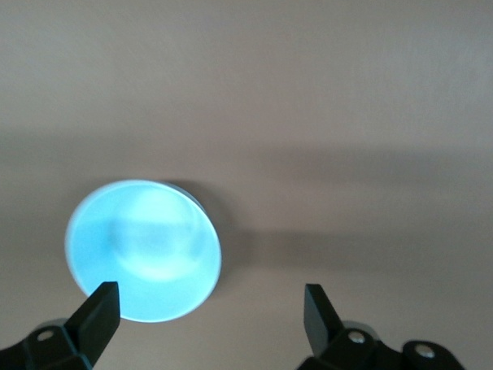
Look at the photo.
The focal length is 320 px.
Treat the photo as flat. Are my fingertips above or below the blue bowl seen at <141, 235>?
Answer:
below
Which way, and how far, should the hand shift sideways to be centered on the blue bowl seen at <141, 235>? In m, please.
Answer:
left: 0.071 m
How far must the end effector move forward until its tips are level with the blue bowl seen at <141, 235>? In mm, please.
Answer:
around 116 mm
